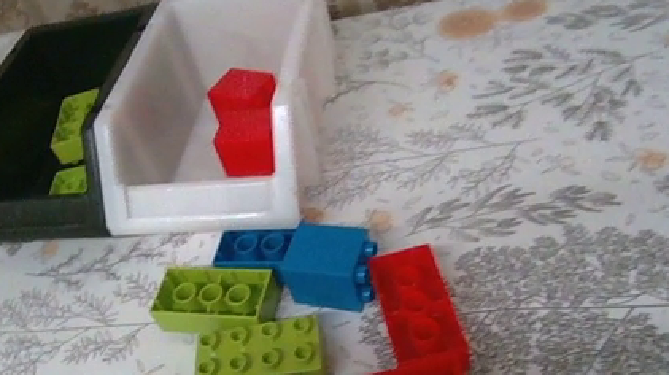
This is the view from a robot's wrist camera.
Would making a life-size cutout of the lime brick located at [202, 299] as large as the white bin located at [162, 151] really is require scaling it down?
no
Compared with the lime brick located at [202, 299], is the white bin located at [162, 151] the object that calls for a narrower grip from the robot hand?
no
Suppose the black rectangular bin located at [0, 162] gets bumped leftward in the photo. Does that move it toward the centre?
no
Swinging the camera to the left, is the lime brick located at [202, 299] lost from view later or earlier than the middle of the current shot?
later
